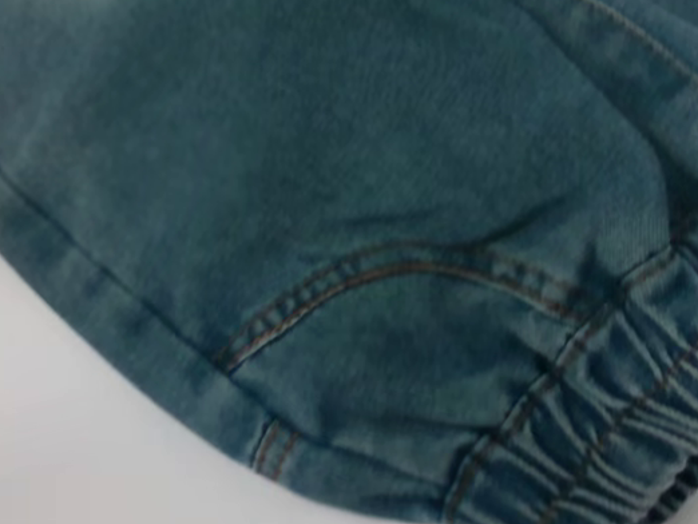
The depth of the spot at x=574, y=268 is 24.1 centimeters.
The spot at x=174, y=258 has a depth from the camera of 27.7 centimeters.
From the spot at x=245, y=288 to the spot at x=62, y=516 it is 9.3 centimeters.
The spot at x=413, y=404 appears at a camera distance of 24.0 centimeters.
